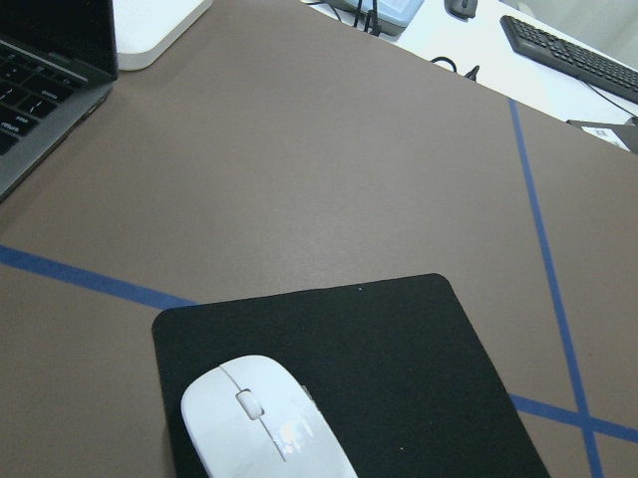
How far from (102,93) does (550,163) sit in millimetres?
464

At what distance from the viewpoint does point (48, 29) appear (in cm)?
32.7

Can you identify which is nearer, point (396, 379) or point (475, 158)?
point (396, 379)

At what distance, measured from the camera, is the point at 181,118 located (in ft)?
1.220

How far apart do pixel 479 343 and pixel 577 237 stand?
7.93 inches

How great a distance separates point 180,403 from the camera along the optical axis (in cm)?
23.1

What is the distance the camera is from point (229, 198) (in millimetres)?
340

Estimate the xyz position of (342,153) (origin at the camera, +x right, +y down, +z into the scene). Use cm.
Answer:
(2.1, -7.8, 41.4)

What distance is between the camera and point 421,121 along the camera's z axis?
0.488 metres

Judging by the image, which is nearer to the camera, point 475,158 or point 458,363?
point 458,363

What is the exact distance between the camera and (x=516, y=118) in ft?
1.854

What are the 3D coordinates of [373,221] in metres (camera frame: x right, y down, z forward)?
(0.044, -0.016, 0.377)

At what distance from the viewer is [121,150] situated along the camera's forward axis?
0.332 m

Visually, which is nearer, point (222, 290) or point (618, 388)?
point (222, 290)

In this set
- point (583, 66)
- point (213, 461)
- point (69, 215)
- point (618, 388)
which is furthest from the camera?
point (583, 66)

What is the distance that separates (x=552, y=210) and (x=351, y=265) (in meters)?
0.257

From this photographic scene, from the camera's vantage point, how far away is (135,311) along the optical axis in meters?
0.268

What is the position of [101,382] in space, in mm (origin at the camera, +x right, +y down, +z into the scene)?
(-113, 74, 240)

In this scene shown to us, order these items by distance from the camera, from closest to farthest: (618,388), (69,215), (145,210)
1. (69,215)
2. (145,210)
3. (618,388)

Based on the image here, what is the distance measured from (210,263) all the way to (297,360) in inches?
3.34

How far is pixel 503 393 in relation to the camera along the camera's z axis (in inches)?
12.62

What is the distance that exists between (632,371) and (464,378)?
168 millimetres

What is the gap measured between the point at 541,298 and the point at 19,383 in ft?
1.229
